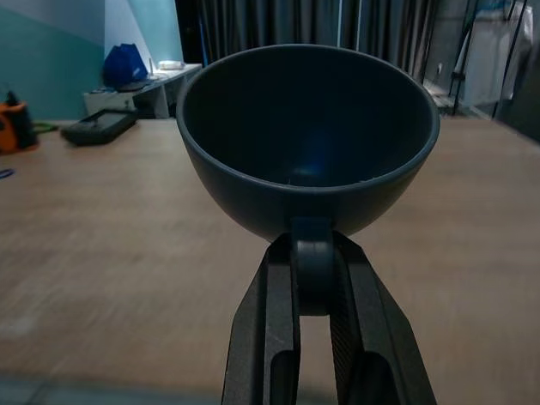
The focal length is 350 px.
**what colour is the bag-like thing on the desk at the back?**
dark blue

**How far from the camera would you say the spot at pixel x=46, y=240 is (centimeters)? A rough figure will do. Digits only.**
39

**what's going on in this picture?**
a gripper is holding a dark bowl-shaped cup by its stem above a wooden-looking table, with curtains and a desk in the background.

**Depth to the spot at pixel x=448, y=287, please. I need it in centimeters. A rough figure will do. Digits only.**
30

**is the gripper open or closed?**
it's closed around the stem of the thing it's holding.

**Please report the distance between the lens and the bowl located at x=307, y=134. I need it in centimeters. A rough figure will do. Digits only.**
17

